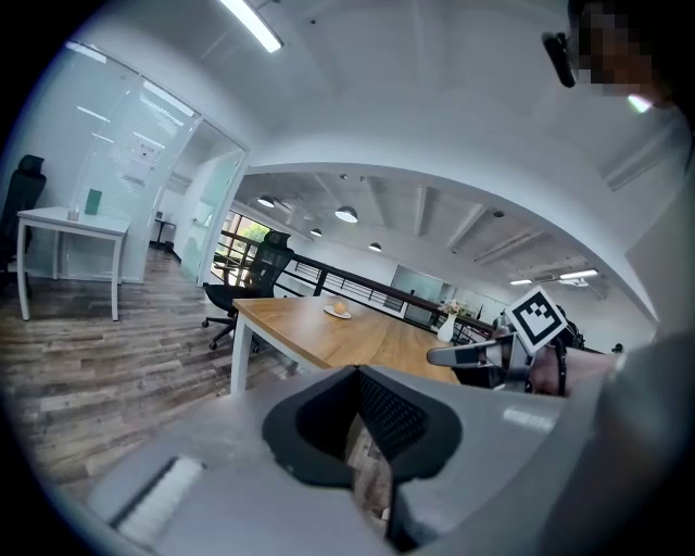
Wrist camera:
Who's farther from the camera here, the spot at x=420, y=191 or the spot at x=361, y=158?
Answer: The spot at x=420, y=191.
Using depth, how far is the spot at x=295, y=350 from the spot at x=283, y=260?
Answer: 131 centimeters.
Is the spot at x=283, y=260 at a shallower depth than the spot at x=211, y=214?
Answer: Yep.
